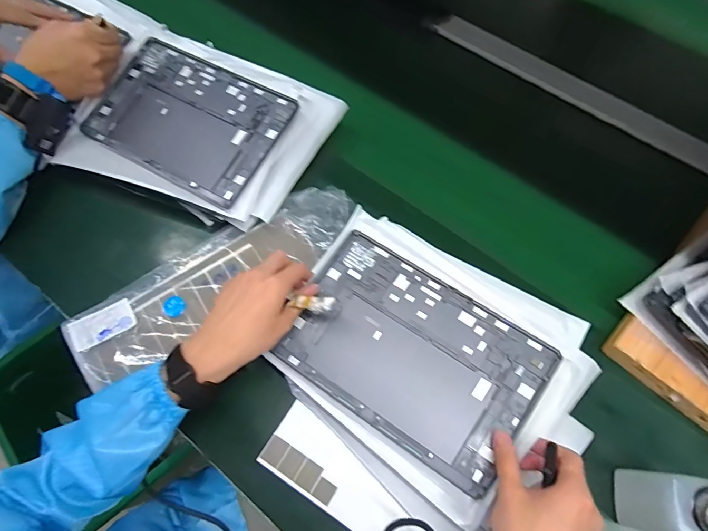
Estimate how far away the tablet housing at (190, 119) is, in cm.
53.3
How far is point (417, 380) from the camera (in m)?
0.418
